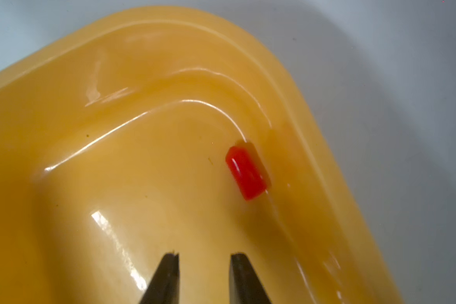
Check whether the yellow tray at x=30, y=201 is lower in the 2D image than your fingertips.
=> no
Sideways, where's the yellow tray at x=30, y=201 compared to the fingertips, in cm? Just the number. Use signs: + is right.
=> -9.3
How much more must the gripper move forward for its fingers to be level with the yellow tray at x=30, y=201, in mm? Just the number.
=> 45
